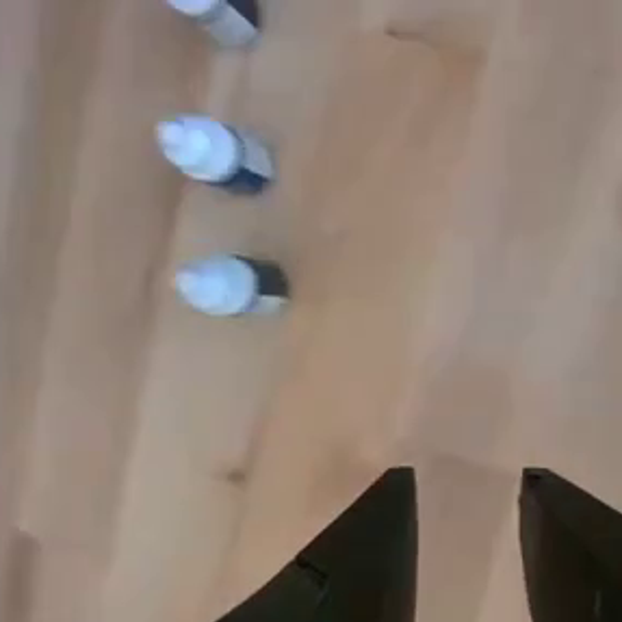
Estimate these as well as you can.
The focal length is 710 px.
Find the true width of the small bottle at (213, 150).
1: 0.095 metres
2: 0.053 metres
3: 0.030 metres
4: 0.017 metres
4
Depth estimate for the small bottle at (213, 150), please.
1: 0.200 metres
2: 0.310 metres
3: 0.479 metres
1
